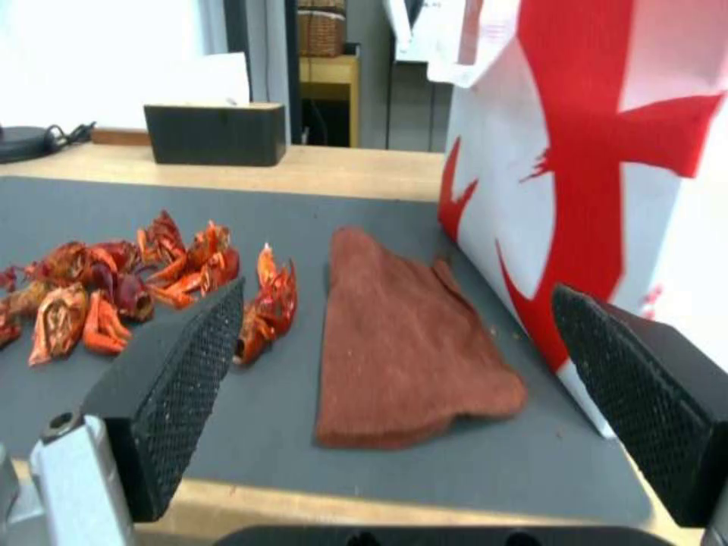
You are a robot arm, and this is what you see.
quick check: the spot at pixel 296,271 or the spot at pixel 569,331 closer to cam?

the spot at pixel 569,331

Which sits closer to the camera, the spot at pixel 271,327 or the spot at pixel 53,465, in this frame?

the spot at pixel 53,465

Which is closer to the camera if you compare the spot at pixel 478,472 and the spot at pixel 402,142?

the spot at pixel 478,472

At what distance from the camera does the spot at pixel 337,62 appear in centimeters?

~224.4 cm

